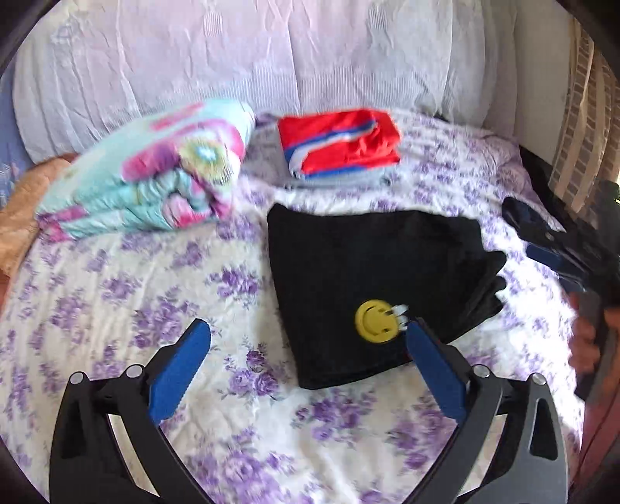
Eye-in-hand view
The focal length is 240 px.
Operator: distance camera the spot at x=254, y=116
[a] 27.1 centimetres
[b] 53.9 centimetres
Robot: b
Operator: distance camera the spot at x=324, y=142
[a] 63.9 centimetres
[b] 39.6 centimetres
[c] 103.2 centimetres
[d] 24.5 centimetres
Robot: b
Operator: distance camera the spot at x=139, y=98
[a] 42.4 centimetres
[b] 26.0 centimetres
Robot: a
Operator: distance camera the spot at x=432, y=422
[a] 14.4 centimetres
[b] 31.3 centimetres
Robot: a
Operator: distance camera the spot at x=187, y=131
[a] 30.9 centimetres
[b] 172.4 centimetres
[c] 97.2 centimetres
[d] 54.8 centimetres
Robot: a
